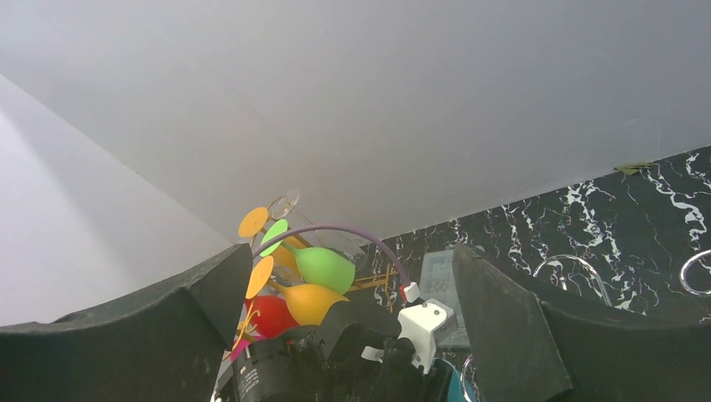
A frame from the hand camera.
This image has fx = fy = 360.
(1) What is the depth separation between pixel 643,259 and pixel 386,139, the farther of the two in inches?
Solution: 6.8 inches
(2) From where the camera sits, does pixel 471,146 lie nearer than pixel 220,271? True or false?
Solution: false
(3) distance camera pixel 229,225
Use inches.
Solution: 42.2 inches
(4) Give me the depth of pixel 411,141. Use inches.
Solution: 29.7 inches
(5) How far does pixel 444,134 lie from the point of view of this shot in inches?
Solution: 28.7 inches
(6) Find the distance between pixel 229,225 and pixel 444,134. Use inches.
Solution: 26.8 inches
